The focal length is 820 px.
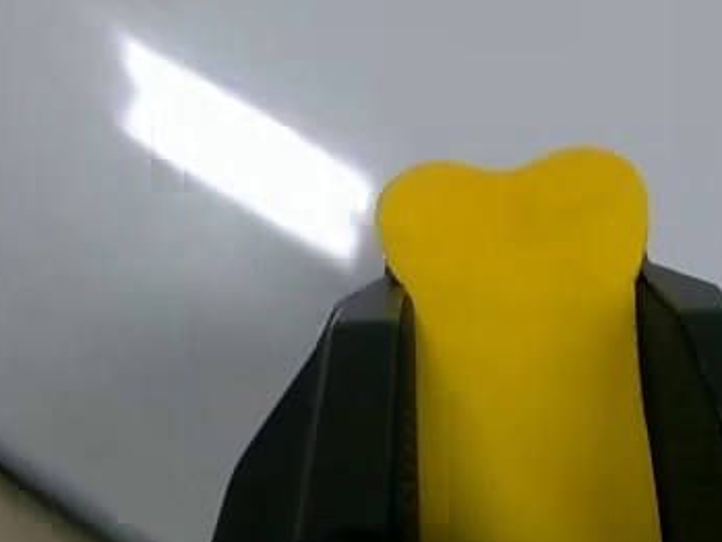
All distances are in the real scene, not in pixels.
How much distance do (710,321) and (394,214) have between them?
4.1 centimetres

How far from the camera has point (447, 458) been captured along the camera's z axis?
86 mm

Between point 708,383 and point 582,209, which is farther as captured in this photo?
point 582,209

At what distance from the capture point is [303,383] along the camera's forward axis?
0.077m

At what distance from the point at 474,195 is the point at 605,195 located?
1.6 centimetres

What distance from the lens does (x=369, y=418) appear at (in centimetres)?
6.9

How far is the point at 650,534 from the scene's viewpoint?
8.0 centimetres

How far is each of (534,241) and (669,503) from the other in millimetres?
34

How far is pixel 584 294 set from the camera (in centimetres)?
9.3

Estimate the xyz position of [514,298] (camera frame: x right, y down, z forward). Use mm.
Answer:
(18, 3, 93)

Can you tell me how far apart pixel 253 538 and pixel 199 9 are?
0.107m

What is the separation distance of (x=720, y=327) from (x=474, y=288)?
0.094ft

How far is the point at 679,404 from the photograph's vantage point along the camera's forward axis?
0.074 m

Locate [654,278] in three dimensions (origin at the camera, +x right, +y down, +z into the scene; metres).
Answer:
(0.033, 0.001, 0.090)

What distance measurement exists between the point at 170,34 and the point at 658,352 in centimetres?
10.2

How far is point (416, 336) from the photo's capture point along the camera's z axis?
0.303 feet

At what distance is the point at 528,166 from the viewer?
0.104 meters

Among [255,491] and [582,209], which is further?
[582,209]

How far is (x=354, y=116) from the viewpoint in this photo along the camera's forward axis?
0.453 ft

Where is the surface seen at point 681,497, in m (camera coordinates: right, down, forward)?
(0.029, 0.021, 0.073)
